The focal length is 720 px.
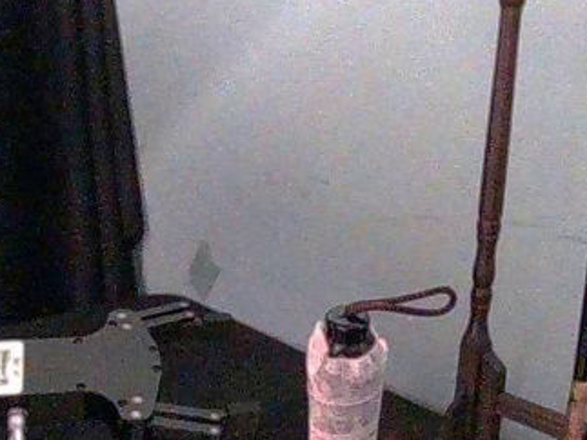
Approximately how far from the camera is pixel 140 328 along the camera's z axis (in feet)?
1.40

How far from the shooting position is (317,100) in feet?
2.25

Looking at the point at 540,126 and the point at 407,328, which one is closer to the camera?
the point at 540,126

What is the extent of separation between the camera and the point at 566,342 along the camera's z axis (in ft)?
1.68

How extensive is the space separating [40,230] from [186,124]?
281 millimetres

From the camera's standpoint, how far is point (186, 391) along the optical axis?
667 mm

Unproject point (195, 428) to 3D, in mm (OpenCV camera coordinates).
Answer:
(-52, 110, 372)

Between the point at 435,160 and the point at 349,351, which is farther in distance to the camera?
the point at 435,160

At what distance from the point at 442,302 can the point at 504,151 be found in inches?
9.38

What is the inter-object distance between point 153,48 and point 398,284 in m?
0.46

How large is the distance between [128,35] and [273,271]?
0.39 meters

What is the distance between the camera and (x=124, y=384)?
38.7 cm

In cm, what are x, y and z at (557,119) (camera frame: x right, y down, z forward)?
(18.2, -6.9, 49.8)

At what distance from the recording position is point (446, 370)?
60.3 cm

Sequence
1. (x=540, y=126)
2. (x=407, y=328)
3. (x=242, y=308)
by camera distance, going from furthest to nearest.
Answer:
(x=242, y=308)
(x=407, y=328)
(x=540, y=126)

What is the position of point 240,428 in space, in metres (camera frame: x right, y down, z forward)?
(-0.029, 0.114, 0.385)

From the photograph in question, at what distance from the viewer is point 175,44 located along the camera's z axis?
2.819 feet

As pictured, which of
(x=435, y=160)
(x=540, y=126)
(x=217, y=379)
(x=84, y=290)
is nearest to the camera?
(x=540, y=126)

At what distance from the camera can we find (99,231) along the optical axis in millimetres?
978

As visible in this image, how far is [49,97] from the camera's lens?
95.2 centimetres

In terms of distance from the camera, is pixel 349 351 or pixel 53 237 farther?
pixel 53 237

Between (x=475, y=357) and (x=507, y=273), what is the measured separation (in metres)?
0.15

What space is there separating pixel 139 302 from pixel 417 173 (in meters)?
0.47
